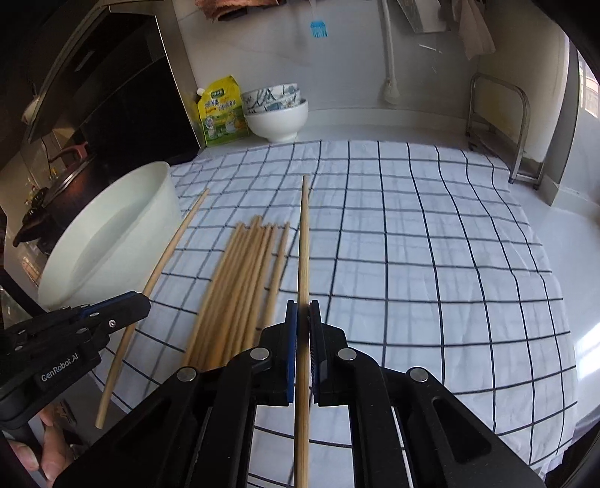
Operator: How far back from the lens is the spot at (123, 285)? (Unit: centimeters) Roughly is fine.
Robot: 19 cm
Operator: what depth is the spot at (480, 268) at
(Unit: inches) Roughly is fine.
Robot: 7 in
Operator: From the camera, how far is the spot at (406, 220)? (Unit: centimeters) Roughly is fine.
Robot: 23 cm
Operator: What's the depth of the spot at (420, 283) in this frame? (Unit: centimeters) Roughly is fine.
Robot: 18 cm
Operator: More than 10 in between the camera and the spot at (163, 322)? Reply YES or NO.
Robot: NO
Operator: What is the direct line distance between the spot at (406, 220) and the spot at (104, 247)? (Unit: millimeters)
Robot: 438 mm
